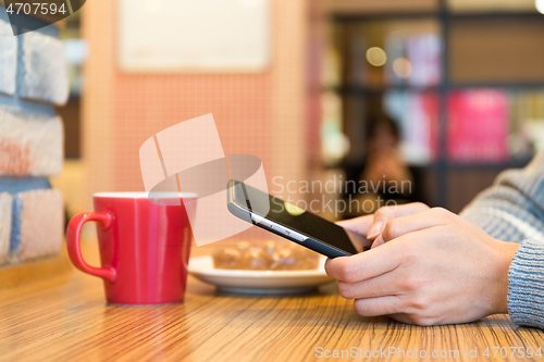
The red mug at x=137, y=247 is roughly 12.0 cm across.
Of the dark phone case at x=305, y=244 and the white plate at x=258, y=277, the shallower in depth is the dark phone case.
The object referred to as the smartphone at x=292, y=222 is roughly 13.4 cm long.
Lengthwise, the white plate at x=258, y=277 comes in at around 15.2 cm.
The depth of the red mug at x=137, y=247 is 73.6 cm.
